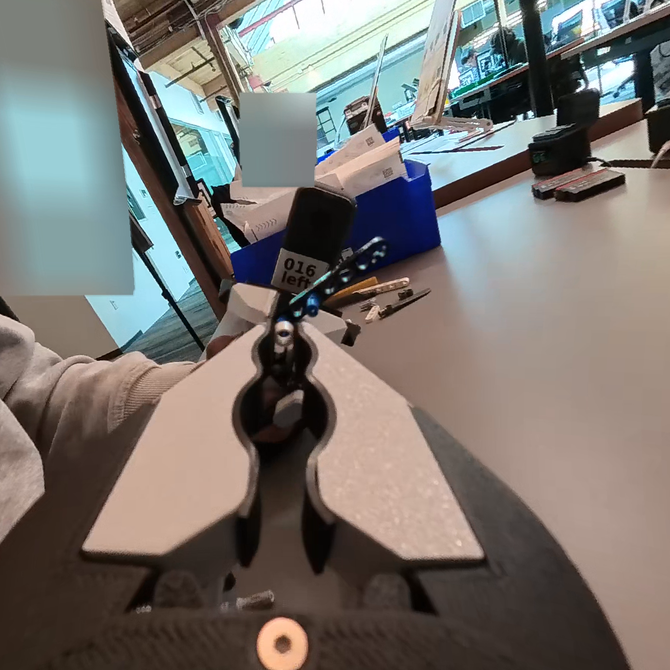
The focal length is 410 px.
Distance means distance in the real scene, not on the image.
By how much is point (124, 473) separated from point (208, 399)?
25 millimetres

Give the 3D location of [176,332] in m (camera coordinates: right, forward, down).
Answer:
(-1.629, 4.004, -0.015)

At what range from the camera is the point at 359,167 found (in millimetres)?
526

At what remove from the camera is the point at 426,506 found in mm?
72

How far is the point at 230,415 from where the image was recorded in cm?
8.7

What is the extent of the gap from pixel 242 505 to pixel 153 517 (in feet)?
0.049

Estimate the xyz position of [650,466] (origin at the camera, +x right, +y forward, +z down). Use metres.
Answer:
(0.130, 0.187, 0.056)

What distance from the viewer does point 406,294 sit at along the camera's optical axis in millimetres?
450

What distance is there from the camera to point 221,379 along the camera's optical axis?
3.89 inches

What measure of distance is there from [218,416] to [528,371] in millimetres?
235

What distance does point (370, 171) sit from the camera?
526 mm

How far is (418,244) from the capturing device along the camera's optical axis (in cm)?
57.4

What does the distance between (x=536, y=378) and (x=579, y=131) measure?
503 millimetres

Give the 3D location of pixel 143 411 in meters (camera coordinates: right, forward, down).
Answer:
(-0.044, 0.087, 0.017)

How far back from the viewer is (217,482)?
0.235 ft

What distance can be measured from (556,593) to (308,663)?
3.8cm

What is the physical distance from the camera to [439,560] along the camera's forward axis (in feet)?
0.209

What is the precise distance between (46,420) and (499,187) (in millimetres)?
727
